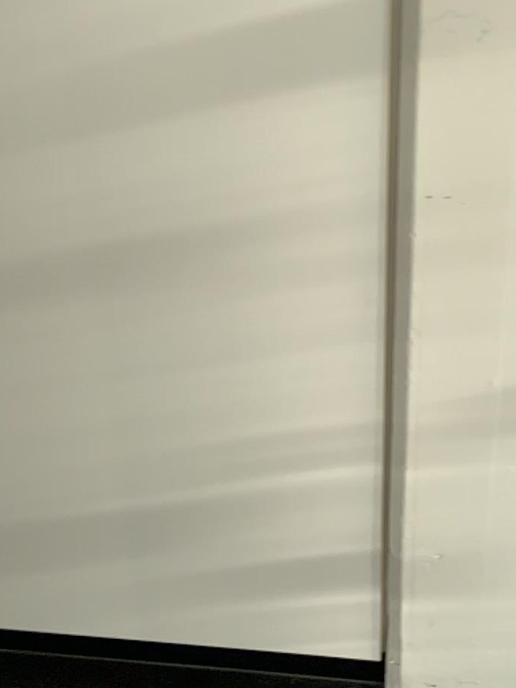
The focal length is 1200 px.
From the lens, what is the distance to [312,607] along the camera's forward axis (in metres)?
1.77

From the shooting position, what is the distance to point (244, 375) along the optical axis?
1.57m

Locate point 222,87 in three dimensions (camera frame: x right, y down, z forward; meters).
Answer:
(-0.04, -0.29, 1.37)

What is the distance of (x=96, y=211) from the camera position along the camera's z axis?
1.48 m

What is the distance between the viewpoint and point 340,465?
162 cm

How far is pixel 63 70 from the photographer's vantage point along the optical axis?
4.57ft

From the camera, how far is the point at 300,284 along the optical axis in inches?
58.6

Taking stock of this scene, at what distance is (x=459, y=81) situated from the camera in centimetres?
126

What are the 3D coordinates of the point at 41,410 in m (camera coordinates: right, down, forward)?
(-0.30, 0.09, 1.66)

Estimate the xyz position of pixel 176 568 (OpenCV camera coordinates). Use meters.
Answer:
(-0.12, 0.33, 1.78)

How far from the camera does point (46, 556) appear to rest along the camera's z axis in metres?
1.81

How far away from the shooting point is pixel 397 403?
60.0 inches
